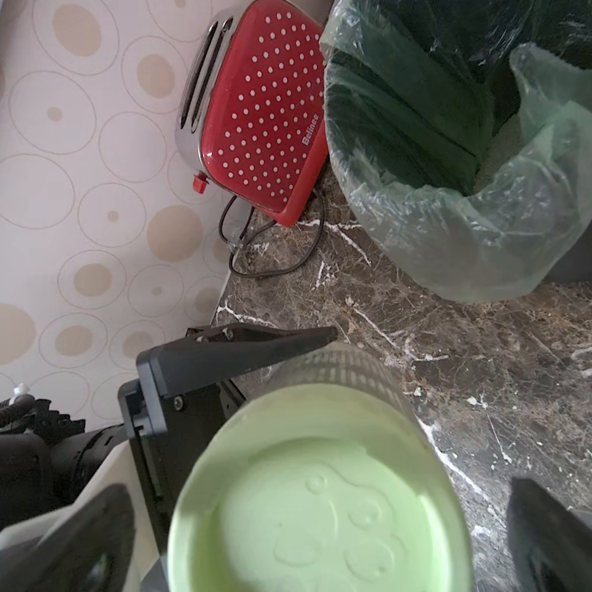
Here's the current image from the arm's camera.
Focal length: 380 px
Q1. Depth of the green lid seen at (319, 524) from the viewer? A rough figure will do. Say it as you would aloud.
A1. nine centimetres

